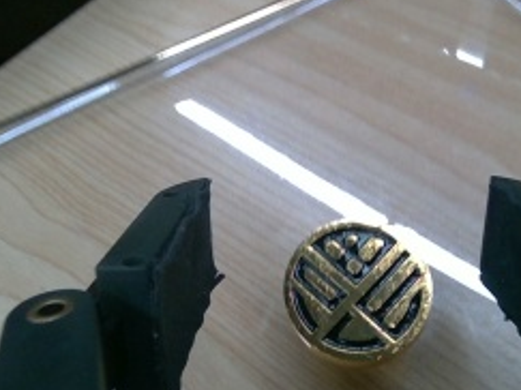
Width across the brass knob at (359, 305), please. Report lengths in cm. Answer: 3.2
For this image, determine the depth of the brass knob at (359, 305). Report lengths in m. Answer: 0.100
